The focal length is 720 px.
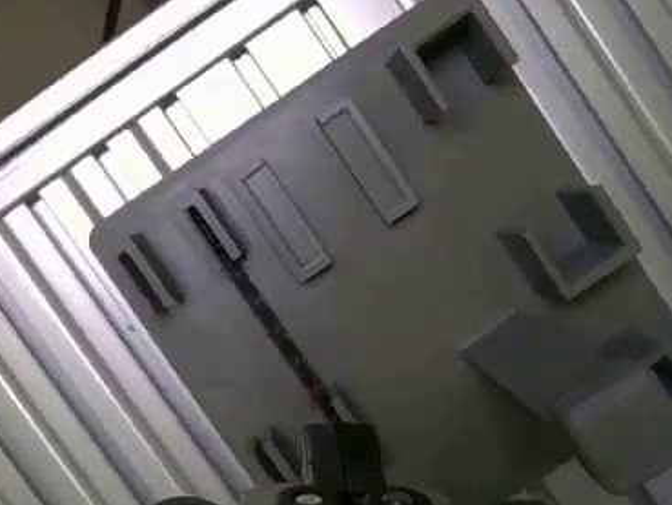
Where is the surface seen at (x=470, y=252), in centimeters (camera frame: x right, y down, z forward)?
(6.1, 0.0, 33.8)

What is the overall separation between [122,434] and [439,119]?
21.1 cm

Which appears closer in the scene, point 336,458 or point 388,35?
point 336,458

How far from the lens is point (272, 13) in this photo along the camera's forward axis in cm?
33.2

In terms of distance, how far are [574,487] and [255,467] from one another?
15.5cm

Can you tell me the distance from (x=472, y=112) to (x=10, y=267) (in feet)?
0.750

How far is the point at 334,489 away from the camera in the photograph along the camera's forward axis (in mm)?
127

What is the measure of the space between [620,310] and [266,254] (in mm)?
167

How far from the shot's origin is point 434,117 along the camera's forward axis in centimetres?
31.6

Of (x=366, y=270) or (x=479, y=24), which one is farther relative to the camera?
(x=366, y=270)

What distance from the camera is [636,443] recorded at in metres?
0.206

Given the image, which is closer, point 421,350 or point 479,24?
point 479,24

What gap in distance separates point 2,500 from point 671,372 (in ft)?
1.028

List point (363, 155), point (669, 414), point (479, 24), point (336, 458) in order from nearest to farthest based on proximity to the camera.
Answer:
1. point (336, 458)
2. point (669, 414)
3. point (479, 24)
4. point (363, 155)

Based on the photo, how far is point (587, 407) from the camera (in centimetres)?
20.6

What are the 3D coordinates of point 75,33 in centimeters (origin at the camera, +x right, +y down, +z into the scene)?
(-39.3, -33.0, 105.6)

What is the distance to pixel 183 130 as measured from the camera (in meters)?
0.336

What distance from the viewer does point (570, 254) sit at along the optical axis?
33.8 centimetres

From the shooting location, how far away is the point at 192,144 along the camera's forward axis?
1.104ft

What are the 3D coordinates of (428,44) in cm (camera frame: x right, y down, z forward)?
(3.9, -8.8, 30.8)

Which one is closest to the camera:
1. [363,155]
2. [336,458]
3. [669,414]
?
[336,458]

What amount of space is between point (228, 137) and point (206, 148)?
1.1cm

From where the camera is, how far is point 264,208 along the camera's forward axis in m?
0.323
